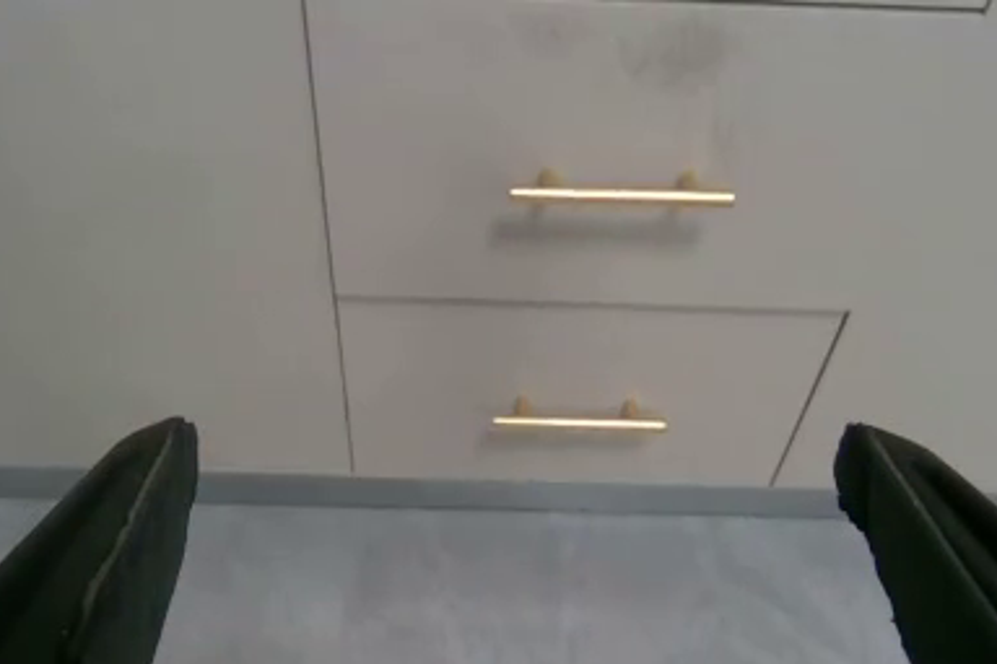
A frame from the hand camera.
Q1. How far into the scene is the drawer @ [715, 372], counting from the camera? Give it in centimetres. Just the number.
A1. 69.9

Q2. How big is the drawer @ [715, 372] along its longest side? Give it in centimetres. Just the number.
A2. 38.7

